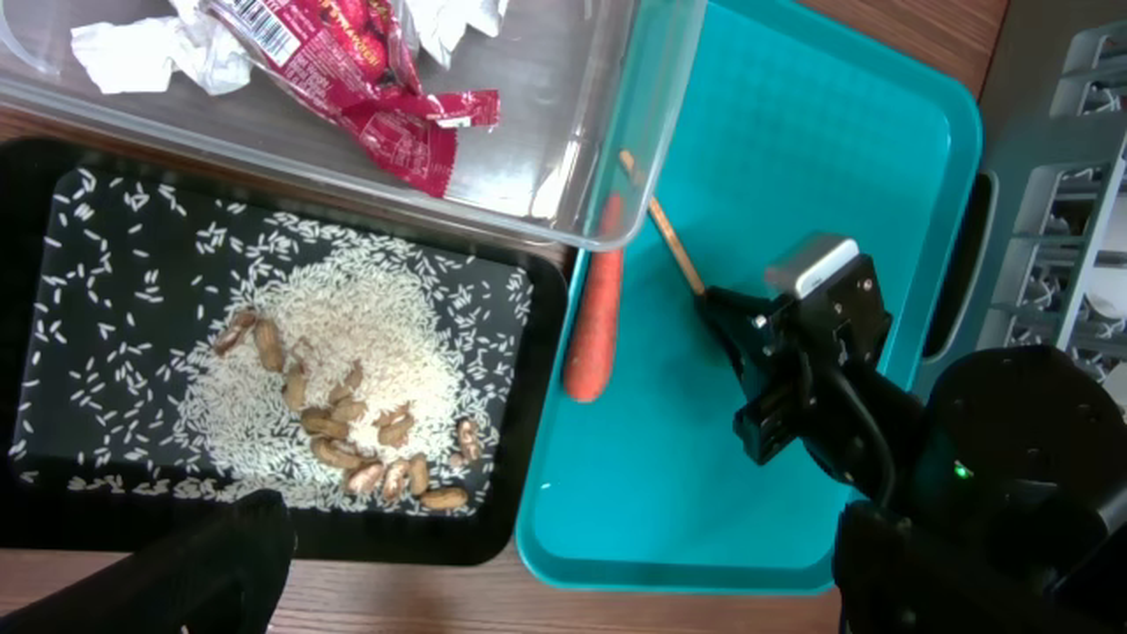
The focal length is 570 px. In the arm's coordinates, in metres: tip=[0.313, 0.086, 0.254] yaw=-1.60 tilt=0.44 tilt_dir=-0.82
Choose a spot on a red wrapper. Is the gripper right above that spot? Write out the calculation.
Red wrapper: pixel (361, 80)
Where the gripper would land: (423, 312)
Error right in the picture ≈ -0.030 m
Error up in the picture ≈ 0.120 m
Picture right, in the arm's axes = (cos(yaw), sin(yaw)) = (cos(-1.60), sin(-1.60)) = (-0.029, -1.000)
Picture up, in the arm's axes = (-sin(yaw), cos(yaw)) = (1.000, -0.029)
Move = error right × picture right + error up × picture up = -0.030 × (-0.029, -1.000) + 0.120 × (1.000, -0.029) = (0.121, 0.027) m
Target = tip + move = (0.313, 0.086) + (0.121, 0.027) = (0.434, 0.113) m
Length of the move = √(0.121² + 0.027²) = 0.124 m
Lined up (within 0.02 m)? 0.124 ≥ 0.02, so no
